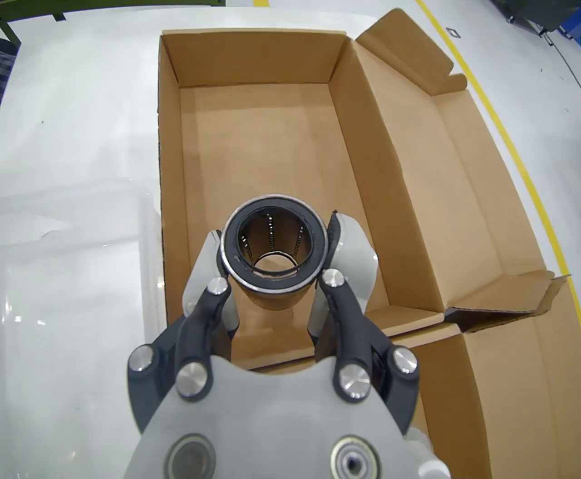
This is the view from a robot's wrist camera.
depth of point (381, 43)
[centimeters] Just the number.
25.4

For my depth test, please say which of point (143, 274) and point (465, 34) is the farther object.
point (465, 34)

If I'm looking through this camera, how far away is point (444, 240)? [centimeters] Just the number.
20.0

